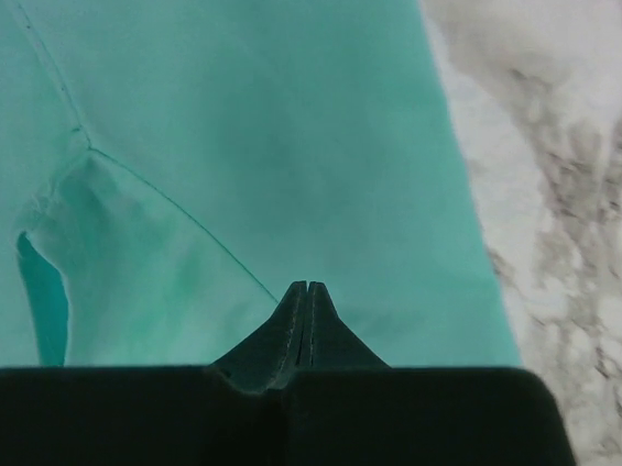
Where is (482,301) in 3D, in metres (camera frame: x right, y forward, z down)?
(0.086, 0.213, 0.035)

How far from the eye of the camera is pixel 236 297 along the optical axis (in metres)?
0.197

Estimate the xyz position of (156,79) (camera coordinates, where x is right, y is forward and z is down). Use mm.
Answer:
(-54, 153, -54)

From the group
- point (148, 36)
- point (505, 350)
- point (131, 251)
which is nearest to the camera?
point (148, 36)

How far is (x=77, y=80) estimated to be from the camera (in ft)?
0.495

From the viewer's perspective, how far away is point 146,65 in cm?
15.1

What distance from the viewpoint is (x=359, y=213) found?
18.4 centimetres

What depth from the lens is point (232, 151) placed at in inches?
6.58

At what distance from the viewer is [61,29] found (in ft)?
0.470

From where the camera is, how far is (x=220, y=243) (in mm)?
184

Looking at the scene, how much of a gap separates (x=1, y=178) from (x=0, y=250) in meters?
0.031

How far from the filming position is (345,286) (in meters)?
0.201

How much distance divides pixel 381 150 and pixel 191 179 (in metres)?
0.076

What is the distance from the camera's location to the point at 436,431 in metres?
0.031

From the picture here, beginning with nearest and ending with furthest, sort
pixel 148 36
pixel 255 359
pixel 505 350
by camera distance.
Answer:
1. pixel 255 359
2. pixel 148 36
3. pixel 505 350

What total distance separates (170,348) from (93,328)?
0.035 m

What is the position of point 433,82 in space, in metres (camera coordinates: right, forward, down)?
(0.047, 0.162, -0.057)

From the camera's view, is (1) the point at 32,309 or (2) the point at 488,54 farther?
(1) the point at 32,309

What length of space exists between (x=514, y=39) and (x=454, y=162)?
0.050 metres

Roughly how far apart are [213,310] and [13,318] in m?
0.085

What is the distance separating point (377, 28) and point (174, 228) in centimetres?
11.0

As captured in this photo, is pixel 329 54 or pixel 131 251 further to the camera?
pixel 131 251

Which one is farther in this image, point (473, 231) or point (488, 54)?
point (473, 231)
